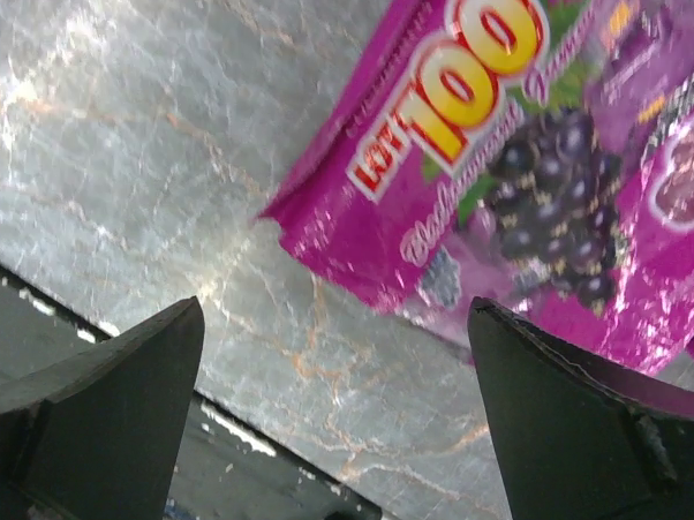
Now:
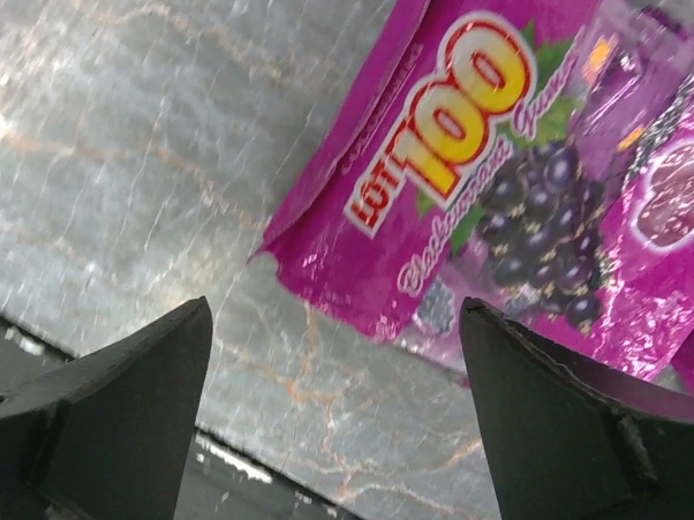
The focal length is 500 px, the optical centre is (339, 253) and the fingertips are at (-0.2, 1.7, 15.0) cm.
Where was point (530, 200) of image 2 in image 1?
[542, 169]
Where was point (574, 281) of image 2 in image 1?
[587, 259]
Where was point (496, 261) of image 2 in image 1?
[504, 233]
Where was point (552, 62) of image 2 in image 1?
[566, 22]
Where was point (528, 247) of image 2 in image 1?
[538, 220]
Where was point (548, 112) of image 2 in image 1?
[562, 76]
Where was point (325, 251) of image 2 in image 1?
[328, 217]
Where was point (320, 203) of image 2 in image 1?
[325, 166]
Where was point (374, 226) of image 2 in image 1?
[377, 191]
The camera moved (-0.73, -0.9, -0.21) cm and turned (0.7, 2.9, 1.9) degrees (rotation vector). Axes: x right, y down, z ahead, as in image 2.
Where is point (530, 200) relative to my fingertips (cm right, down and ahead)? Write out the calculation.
In image 1: (542, 169)
Lens distortion: small
With the camera's turn undone = (542, 169) rotated by (-0.7, -2.9, -1.9) degrees = (510, 171)
Disparity in y = 171 - 200 = -29 px
Pixels from centre = 171 - 253 = -82 px
Depth = (focal length · move down - pixels from centre · move ahead) / disparity = (500 · (-0.9) - (-82) · (-0.21)) / (-29) = (-450 - 17.22) / (-29) = -467.22 / (-29) = 16.1 cm
Right of the camera = (x - centre x) · depth / focal length = (530 - 339) · 16.1 / 500 = 6.2 cm
Down from the camera = (y - centre y) · depth / focal length = (200 - 253) · 16.1 / 500 = -1.7 cm
From the fingertips = (right, down, depth) - fingertips = (6.2, -1.7, 16.1) - (-0.2, 1.7, 15.0) = (6.4, -3.4, 1.1) cm
Is that point where the fingertips would close? no
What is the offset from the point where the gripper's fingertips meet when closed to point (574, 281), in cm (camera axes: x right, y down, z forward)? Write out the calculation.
In image 1: (587, 259)
Lens distortion: small
With the camera's turn undone = (587, 259) rotated by (-0.7, -2.9, -1.9) degrees = (556, 257)
Disparity in y = 257 - 281 = -24 px
Pixels from centre = 257 - 253 = 4 px
Depth = (focal length · move down - pixels from centre · move ahead) / disparity = (500 · (-0.9) - 4 · (-0.21)) / (-24) = (-450 - (-0.84)) / (-24) = -449.16 / (-24) = 18.7 cm
Right of the camera = (x - centre x) · depth / focal length = (574 - 339) · 18.7 / 500 = 8.8 cm
Down from the camera = (y - centre y) · depth / focal length = (281 - 253) · 18.7 / 500 = 1.0 cm
From the fingertips = (right, down, depth) - fingertips = (8.8, 1.0, 18.7) - (-0.2, 1.7, 15.0) = (9.0, -0.7, 3.7) cm
Is that point where the fingertips would close? no
